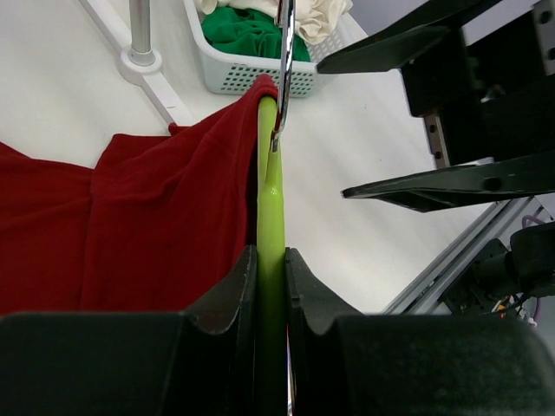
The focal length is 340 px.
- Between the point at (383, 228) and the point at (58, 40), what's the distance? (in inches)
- About 21.7 in
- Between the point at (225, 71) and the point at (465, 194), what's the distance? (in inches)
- About 14.5 in
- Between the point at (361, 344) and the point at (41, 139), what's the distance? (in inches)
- About 18.9 in
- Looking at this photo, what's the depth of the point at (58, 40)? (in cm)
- About 47.0 cm
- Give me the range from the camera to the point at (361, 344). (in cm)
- About 3.4 cm
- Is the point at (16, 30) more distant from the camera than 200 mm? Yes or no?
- Yes
